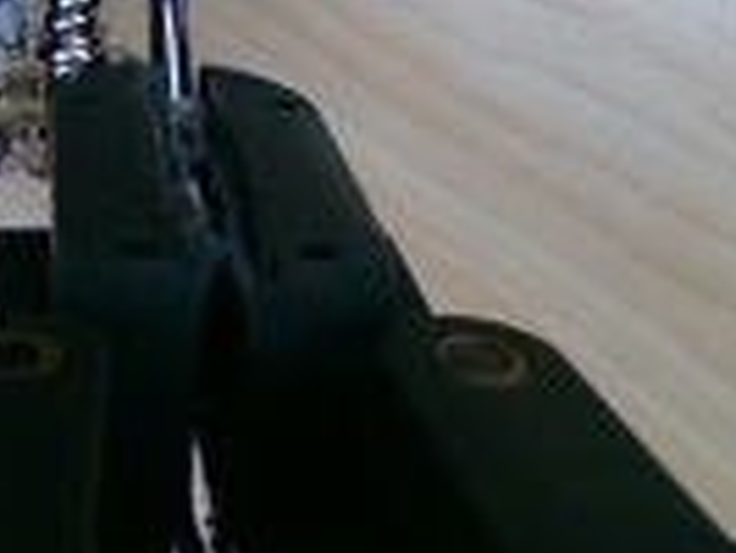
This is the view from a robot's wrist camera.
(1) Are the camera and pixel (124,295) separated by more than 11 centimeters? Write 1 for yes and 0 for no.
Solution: 0
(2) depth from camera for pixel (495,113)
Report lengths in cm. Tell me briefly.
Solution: Pixel (495,113) sits about 31.7 centimeters away.
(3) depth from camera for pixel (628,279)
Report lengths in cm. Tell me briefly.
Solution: It's about 34.1 centimeters away.
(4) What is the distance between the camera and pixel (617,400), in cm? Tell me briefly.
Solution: Maybe 35.0 centimeters.
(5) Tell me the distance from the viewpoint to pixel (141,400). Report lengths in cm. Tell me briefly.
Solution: The camera is 8.2 centimeters from pixel (141,400).
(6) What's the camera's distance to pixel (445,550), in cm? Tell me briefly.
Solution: Approximately 6.7 centimeters.
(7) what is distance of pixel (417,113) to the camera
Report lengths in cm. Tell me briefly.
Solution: 31.1 centimeters or so.
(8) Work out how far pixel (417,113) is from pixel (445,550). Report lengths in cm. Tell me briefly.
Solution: Straight line: 25.0 centimeters.
